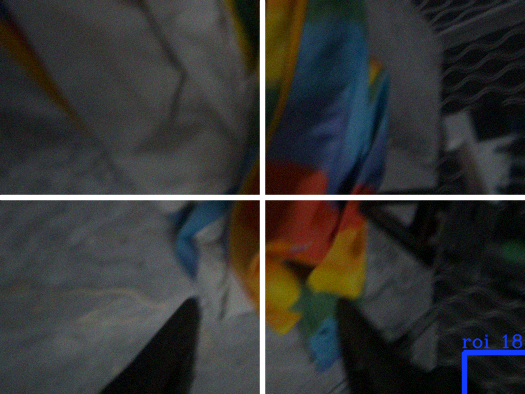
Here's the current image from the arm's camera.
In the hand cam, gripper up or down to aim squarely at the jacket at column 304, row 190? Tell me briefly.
Camera frame says up.
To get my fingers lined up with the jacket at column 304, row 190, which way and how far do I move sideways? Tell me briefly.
Should be 0.026 m to the right.
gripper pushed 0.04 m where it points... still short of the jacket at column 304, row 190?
yep
